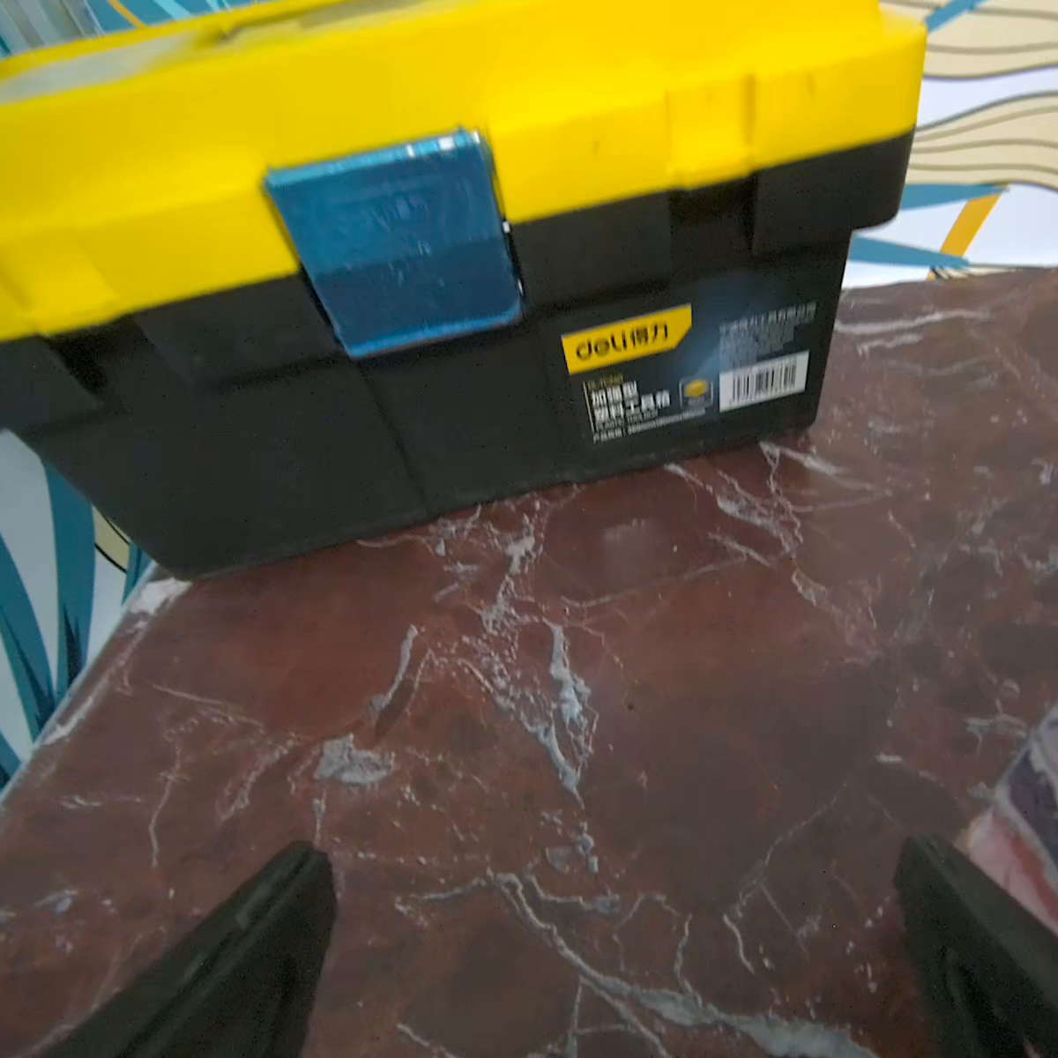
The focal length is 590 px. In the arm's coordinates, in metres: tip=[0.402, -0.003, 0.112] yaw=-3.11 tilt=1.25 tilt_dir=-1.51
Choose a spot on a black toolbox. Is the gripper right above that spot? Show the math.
Black toolbox: pixel (280, 430)
Where the gripper would land: (648, 987)
Error right in the image ≈ -0.133 m
Error up in the image ≈ 0.160 m
Image right, in the arm's axes = (cos(yaw), sin(yaw)) = (cos(-3.11), sin(-3.11)) = (-1.000, -0.032)
Image up, in the arm's axes = (-sin(yaw), cos(yaw)) = (0.032, -1.000)
Move = error right * image right + error up * image up = -0.133 * (-1.000, -0.032) + 0.160 * (0.032, -1.000) = (0.138, -0.156) m
Target = tip + move = (0.402, -0.003) + (0.138, -0.156) = (0.540, -0.159) m
Length of the move = sqrt(0.138^2 + (-0.156)^2) = 0.208 m
Lined up (within 0.02 m)? 0.208 >= 0.02, so no
